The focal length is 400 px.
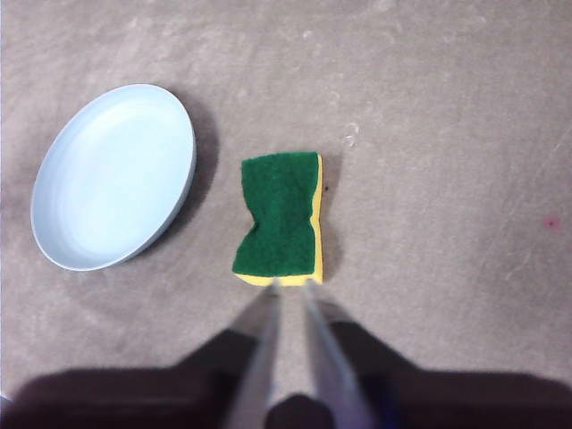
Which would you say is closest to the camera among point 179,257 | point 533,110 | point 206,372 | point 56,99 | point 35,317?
point 206,372

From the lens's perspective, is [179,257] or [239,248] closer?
[239,248]

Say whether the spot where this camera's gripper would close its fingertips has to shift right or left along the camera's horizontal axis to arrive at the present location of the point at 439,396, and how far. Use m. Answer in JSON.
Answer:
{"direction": "right", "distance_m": 0.020}

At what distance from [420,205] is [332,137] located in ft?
0.32

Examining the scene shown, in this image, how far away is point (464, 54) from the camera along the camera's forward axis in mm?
328

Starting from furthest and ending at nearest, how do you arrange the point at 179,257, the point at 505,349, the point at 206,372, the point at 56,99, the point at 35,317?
the point at 56,99
the point at 35,317
the point at 179,257
the point at 505,349
the point at 206,372

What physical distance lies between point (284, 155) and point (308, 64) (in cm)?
11.7

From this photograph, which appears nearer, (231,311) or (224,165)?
(231,311)

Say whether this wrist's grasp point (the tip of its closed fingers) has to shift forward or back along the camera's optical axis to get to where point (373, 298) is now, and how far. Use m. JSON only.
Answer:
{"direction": "forward", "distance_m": 0.158}

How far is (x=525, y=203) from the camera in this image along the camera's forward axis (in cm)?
27.5

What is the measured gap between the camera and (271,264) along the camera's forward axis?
294 millimetres

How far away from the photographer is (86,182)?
430 mm

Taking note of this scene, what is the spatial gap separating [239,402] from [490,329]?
0.23m

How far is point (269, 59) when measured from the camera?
0.41 metres

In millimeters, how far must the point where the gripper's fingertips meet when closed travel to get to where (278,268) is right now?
158

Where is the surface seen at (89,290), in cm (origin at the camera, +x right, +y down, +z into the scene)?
(-19.7, 7.5, 39.1)

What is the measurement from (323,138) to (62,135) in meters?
0.29

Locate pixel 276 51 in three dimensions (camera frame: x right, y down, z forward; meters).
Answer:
(-0.017, -0.162, 0.405)

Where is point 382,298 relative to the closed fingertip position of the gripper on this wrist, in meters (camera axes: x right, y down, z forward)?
(0.064, 0.036, 0.155)

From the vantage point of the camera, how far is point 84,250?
39.5 centimetres

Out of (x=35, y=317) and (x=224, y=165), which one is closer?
(x=224, y=165)

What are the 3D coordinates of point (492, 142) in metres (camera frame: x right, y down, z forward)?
(0.145, -0.052, 0.296)

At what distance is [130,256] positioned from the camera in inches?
14.12

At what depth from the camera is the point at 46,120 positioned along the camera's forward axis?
0.51 meters

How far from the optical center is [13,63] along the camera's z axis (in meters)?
0.59

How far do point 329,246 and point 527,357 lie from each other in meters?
0.15

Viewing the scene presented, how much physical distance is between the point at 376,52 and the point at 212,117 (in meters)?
0.17
